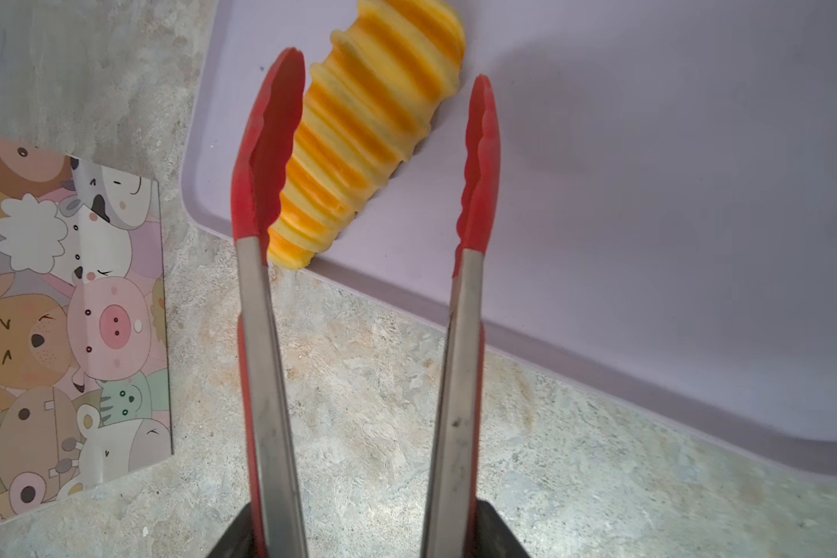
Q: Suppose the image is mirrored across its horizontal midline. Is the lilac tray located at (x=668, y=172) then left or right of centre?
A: right
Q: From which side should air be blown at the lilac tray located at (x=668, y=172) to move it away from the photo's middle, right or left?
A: left
